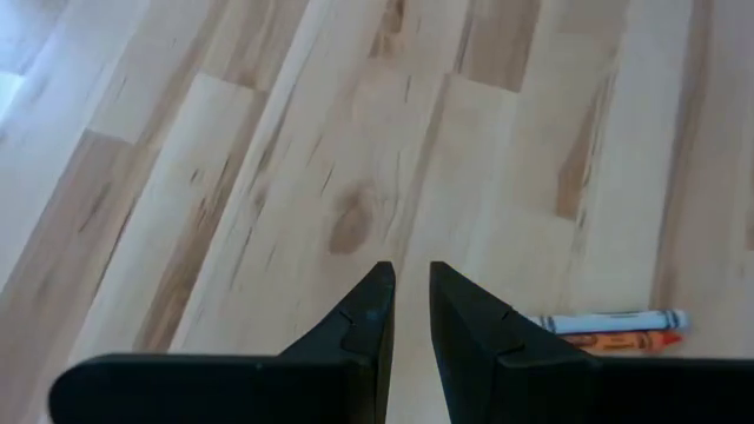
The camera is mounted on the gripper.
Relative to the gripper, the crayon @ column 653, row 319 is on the right.
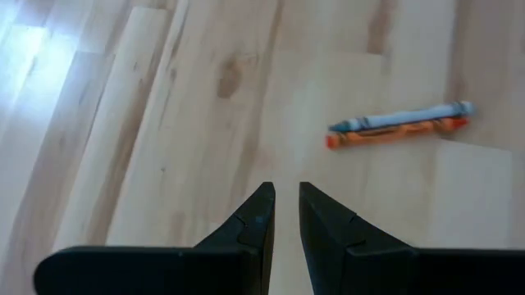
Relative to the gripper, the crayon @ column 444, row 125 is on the right.
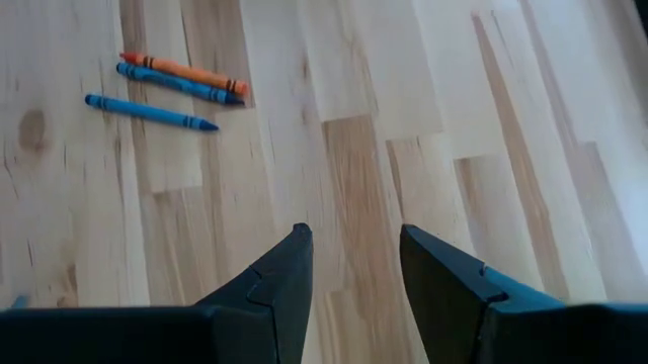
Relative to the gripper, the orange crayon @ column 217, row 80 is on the left.
